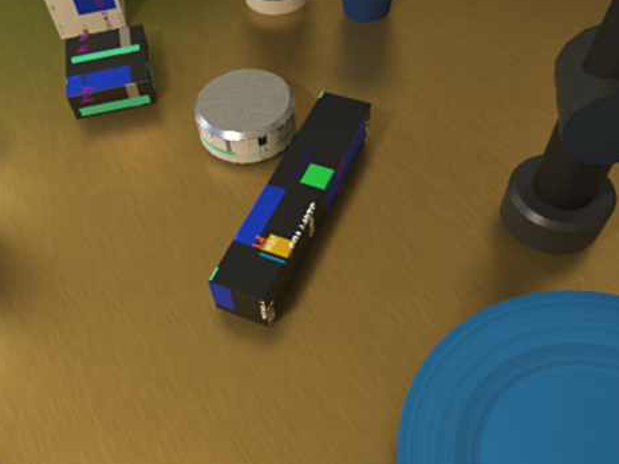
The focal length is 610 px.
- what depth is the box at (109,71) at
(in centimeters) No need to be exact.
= 56
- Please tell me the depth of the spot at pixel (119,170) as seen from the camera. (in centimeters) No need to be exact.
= 53
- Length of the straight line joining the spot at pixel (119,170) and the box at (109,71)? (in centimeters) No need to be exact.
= 10
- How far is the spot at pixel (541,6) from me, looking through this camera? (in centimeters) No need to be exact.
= 64
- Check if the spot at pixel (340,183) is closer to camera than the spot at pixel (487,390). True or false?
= false
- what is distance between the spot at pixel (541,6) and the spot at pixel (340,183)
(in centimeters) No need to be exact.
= 30
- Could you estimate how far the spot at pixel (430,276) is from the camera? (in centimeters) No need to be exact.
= 45
